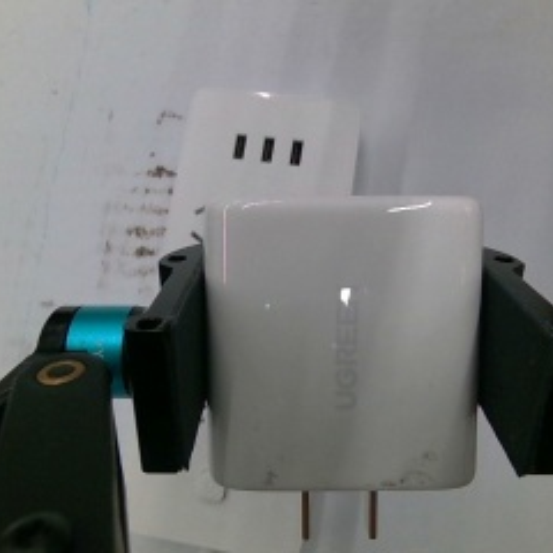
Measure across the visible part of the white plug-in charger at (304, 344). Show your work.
Real span ≈ 4.0 cm
Edges: (210, 344), (475, 344)
Span in the image = 475 - 210 = 265 px
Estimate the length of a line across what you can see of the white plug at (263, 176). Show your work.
Real span ≈ 8.5 cm
Edges: (180, 167), (352, 187)
Span in the image = √((352 - 180)² + (187 - 167)²) = 173 px
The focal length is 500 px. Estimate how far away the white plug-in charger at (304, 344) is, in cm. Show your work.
Depth = focal length · real span / span in the image = 500 · 4.0 / 265 = 7.5 cm
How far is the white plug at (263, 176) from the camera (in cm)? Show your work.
Depth = focal length · real span / span in the image = 500 · 8.5 / 173 = 24.6 cm
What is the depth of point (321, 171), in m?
0.239
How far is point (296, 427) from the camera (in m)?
0.077
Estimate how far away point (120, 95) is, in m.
0.286
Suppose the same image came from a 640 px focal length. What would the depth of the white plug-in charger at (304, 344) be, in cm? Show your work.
Depth = focal length · real span / span in the image = 640 · 4.0 / 265 = 9.7 cm
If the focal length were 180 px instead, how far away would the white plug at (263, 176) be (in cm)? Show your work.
Depth = focal length · real span / span in the image = 180 · 8.5 / 173 = 8.8 cm
